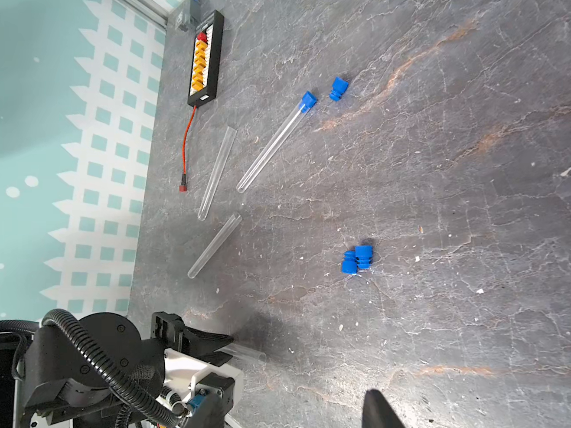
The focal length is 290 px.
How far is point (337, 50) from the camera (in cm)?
34.6
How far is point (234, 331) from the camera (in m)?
0.422
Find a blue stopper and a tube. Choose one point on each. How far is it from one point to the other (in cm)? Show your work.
Blue stopper: pixel (340, 86), depth: about 32.7 cm
Tube: pixel (308, 99), depth: about 35.7 cm
Offset across the image: about 3.3 cm
Depth offset = 35.7 - 32.7 = 3.0 cm
Distance = sqrt(offset across the image^2 + depth offset^2) = sqrt(3.3^2 + 3.0^2) = 4.5 cm
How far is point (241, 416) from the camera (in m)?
0.394
